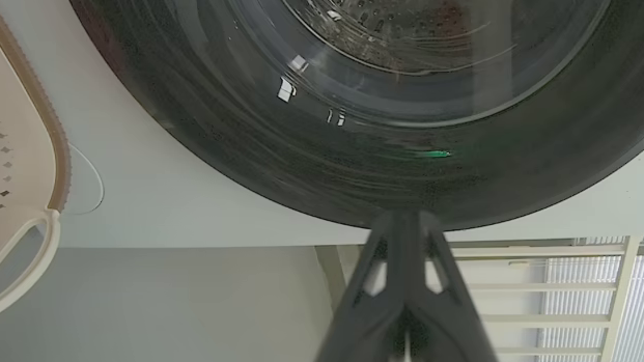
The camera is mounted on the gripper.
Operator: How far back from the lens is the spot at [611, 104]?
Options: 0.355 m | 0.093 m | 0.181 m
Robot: 0.355 m
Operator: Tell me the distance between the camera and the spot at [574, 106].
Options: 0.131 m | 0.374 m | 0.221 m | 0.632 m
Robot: 0.374 m
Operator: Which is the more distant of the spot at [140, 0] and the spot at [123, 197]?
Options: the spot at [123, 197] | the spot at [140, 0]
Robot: the spot at [123, 197]
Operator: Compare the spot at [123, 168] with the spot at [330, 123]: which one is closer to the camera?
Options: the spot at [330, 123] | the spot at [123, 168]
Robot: the spot at [330, 123]
